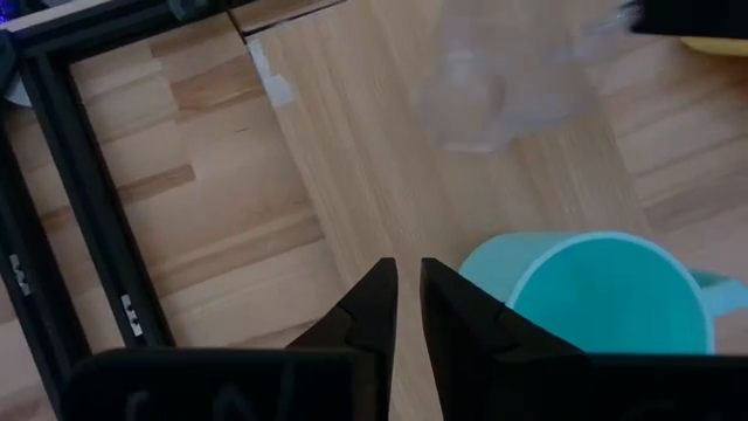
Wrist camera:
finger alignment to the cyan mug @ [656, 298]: Right: 112 millimeters / down: 35 millimeters
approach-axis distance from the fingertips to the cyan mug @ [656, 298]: 45 millimeters
